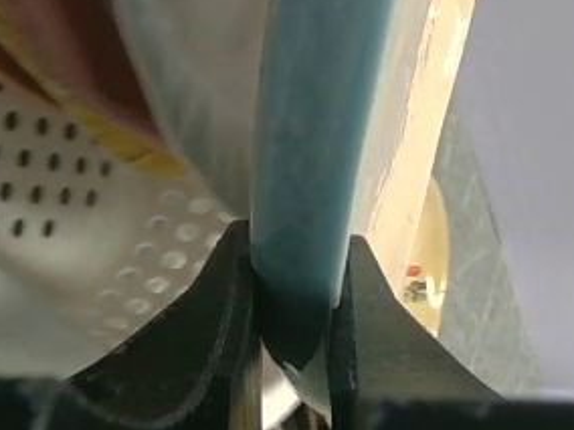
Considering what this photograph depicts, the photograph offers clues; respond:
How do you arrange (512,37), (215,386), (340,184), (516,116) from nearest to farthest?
(215,386), (340,184), (512,37), (516,116)

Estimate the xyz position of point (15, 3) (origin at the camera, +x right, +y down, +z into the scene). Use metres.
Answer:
(-0.058, -0.046, 0.171)

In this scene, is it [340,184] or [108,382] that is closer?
[108,382]

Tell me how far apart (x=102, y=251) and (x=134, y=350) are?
188 mm

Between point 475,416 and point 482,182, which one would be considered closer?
point 475,416

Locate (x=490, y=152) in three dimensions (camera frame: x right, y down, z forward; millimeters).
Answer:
(191, -59, 731)

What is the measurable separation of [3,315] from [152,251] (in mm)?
142

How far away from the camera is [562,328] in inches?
38.54

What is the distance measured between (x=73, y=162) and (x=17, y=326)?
13.4cm

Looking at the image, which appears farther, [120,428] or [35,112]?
[35,112]

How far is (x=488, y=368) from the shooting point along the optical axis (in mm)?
816

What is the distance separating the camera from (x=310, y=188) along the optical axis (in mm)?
102

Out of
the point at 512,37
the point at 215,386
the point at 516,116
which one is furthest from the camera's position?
the point at 516,116

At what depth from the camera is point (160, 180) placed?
288mm

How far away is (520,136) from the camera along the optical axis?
2.288 feet

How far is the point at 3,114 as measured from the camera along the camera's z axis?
0.235m

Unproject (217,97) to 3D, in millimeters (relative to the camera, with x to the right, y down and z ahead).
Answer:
(-14, -25, 166)

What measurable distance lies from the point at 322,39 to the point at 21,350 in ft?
0.262

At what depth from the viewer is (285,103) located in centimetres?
9.6

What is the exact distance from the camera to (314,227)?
0.342 ft

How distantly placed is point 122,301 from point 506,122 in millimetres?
507

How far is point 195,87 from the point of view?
0.529 ft

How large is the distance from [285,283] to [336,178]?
0.062 ft
